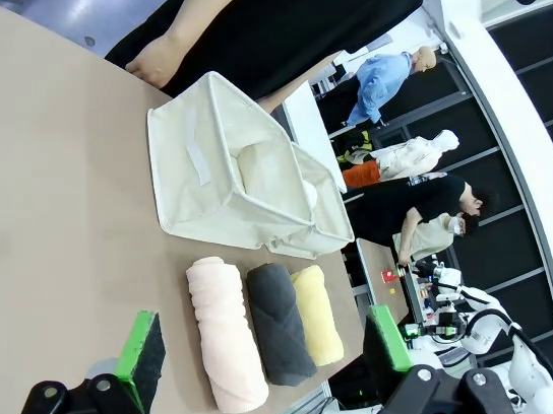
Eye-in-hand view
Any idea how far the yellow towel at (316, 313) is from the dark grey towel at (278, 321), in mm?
178

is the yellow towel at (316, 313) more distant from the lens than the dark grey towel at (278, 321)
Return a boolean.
true

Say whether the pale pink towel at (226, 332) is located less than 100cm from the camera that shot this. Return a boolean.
true

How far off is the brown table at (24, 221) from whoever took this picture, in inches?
12.2

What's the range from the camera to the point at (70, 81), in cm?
42.9

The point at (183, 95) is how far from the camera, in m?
0.552

